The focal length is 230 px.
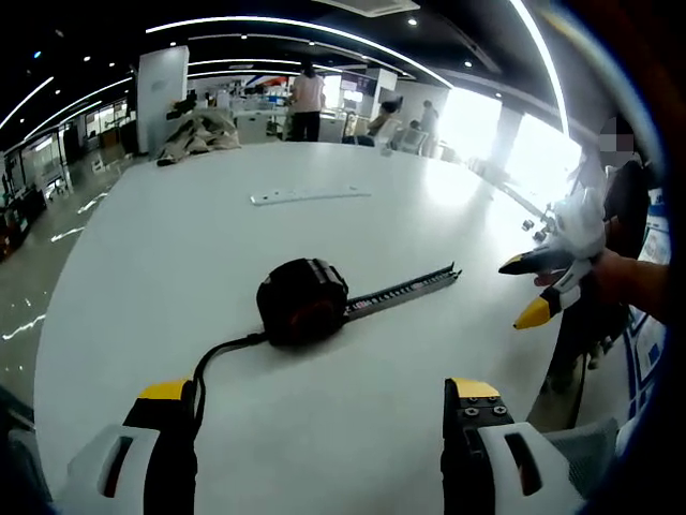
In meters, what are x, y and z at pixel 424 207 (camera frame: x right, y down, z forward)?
(0.267, -0.177, 0.575)

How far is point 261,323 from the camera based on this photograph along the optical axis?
0.795 feet

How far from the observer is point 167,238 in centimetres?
31.9

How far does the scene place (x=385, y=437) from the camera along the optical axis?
16.7 cm

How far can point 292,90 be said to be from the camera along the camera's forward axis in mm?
2260

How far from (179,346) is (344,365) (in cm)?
18.0

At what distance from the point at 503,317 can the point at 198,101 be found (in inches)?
241.85

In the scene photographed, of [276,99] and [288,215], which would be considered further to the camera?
[276,99]

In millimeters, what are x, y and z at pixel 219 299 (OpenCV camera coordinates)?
(-134, 35, 254)

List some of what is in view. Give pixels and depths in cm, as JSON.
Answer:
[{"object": "tape measure", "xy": [302, 302], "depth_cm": 18.4}]

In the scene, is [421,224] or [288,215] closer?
[288,215]

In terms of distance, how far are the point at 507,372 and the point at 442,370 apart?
125 mm

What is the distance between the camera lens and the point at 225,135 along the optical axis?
2.514ft

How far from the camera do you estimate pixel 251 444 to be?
14.7cm

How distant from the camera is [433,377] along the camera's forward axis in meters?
0.220

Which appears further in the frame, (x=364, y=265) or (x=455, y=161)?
(x=455, y=161)

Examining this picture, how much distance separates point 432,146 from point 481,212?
376.2cm

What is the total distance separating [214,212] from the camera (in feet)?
1.286
